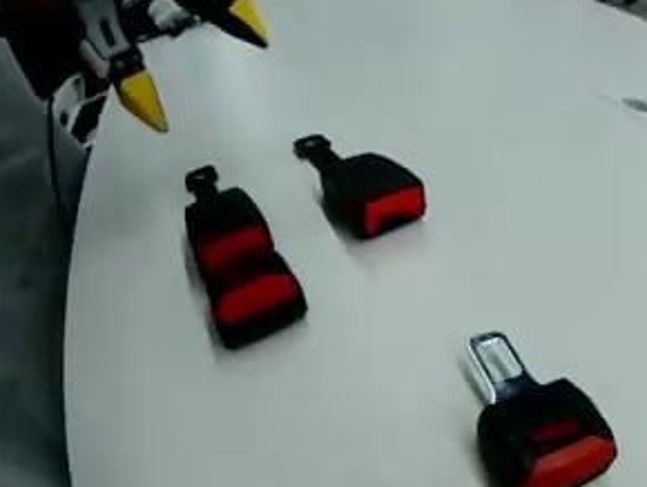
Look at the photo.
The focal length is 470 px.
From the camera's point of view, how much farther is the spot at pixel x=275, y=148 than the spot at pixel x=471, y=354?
8.0 in
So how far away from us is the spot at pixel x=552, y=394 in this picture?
6.9 in
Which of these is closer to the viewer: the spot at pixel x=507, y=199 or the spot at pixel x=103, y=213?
the spot at pixel x=507, y=199
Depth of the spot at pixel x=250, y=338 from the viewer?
9.9 in
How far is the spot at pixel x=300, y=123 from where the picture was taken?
17.8 in
